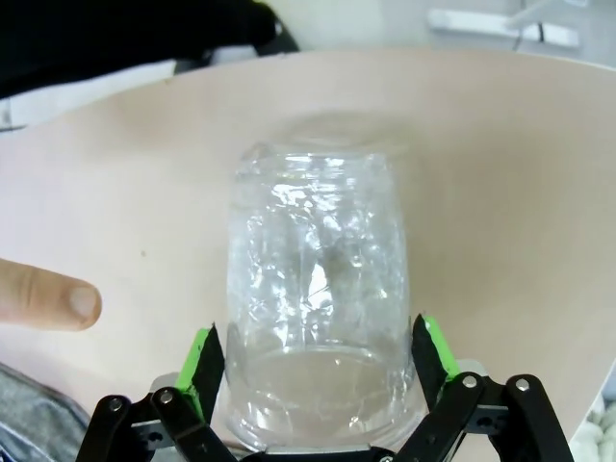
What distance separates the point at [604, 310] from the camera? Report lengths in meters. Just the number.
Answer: 0.143
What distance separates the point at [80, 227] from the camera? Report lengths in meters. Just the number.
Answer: 0.202
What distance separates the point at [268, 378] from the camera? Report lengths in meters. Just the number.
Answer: 0.149
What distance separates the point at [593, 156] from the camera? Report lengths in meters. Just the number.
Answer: 0.119
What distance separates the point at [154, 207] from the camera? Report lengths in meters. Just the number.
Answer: 0.181
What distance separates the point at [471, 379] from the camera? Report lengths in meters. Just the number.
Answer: 0.097
